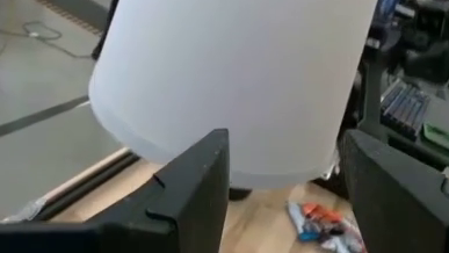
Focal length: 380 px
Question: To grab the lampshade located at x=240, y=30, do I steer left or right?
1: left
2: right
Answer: 1

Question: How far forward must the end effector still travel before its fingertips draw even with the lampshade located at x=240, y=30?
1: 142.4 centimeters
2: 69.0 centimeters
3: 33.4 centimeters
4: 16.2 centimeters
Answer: 4

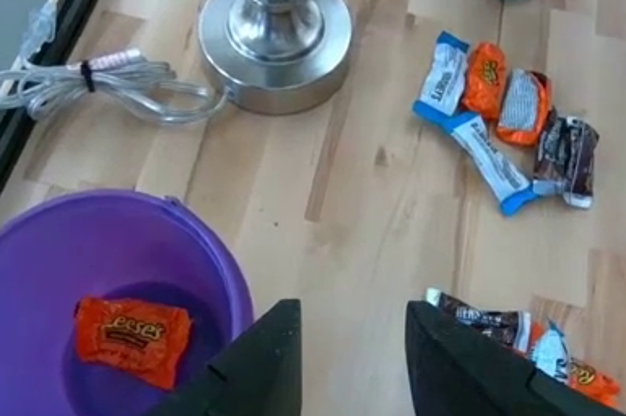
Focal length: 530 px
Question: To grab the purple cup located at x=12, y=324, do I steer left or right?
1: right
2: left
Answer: 2

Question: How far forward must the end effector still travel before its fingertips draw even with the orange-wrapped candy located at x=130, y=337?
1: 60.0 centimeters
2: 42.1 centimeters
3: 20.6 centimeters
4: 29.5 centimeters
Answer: 3

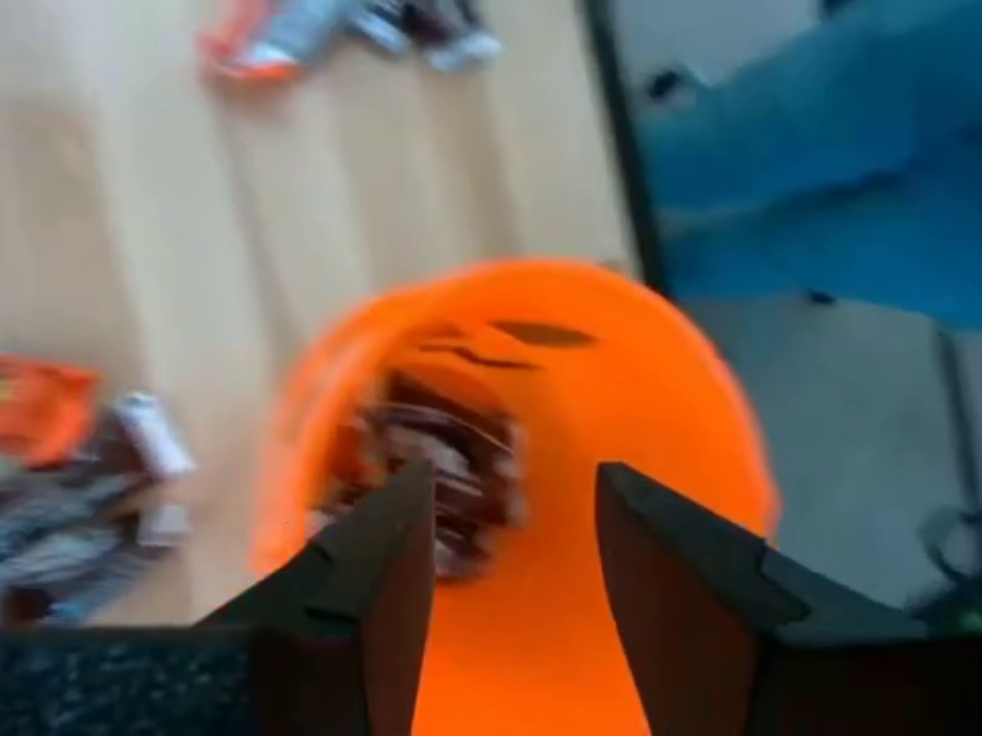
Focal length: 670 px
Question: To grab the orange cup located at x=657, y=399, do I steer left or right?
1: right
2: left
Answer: 1

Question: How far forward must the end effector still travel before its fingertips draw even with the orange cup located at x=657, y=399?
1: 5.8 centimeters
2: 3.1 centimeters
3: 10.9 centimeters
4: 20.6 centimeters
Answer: 3

